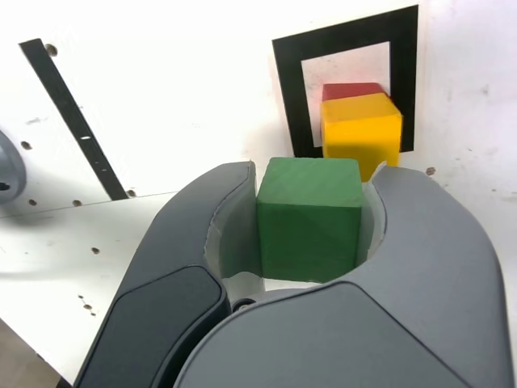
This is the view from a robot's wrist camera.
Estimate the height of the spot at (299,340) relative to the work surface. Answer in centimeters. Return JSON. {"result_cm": 21.5}
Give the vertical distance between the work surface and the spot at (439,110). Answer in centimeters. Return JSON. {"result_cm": 0.0}
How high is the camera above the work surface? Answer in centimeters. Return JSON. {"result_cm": 24.6}
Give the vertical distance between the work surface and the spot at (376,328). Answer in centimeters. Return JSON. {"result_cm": 21.2}
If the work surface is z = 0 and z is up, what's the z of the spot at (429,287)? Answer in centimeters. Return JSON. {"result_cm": 20.3}
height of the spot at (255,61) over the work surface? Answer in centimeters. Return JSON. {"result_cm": 0.0}
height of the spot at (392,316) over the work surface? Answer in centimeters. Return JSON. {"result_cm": 21.0}
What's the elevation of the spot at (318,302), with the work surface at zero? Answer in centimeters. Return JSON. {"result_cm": 20.7}
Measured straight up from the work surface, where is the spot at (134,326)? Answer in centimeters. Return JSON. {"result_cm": 21.0}
